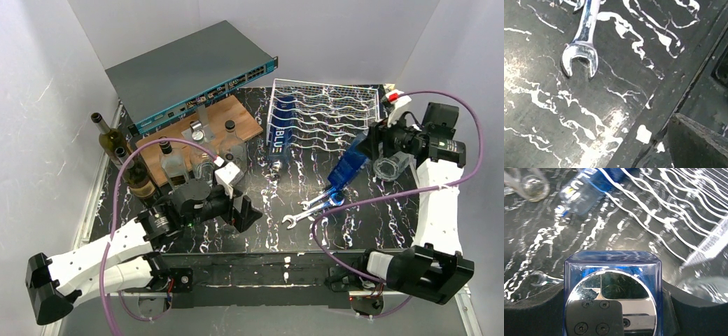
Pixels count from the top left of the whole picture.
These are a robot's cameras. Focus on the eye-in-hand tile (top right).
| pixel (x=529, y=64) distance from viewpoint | 34.4cm. |
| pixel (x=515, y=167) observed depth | 30.8cm. |
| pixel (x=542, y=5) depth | 37.2cm. |
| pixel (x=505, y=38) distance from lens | 34.2cm. |
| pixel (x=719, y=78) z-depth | 43.5cm. |
